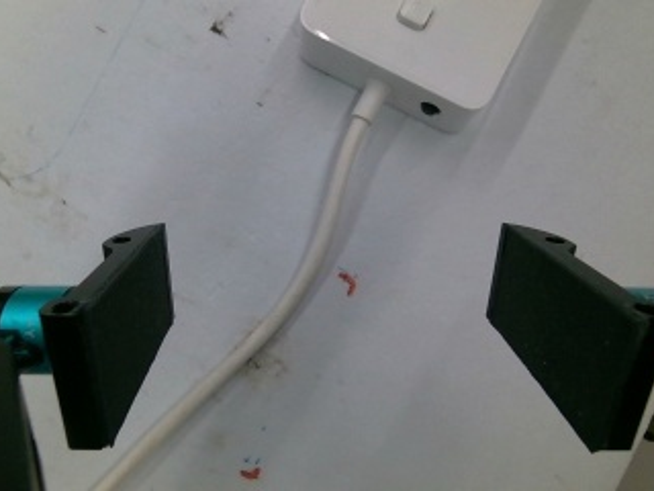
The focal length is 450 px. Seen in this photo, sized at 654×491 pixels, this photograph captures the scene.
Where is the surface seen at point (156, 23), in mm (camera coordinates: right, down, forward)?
(-83, -108, 209)

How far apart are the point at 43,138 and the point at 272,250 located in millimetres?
125

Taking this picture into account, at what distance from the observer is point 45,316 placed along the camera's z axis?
66 mm

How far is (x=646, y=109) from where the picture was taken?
0.214 meters

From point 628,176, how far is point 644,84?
0.044 metres

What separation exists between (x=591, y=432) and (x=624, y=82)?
195 millimetres

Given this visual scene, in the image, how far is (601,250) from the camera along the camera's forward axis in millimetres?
210

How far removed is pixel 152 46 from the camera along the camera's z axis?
0.208 meters

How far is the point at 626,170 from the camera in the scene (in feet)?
0.697

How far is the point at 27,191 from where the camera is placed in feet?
0.664

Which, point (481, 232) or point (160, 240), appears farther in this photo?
point (481, 232)

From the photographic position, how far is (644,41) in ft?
0.709

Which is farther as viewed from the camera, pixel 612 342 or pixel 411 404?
pixel 411 404

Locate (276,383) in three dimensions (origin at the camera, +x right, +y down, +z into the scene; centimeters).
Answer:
(-2.3, 6.3, 20.1)

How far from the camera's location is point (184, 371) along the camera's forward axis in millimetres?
200

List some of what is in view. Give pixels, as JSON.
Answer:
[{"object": "cable", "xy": [323, 236]}]

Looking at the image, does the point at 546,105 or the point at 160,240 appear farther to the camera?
the point at 546,105

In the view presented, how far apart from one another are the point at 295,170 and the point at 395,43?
0.223 feet
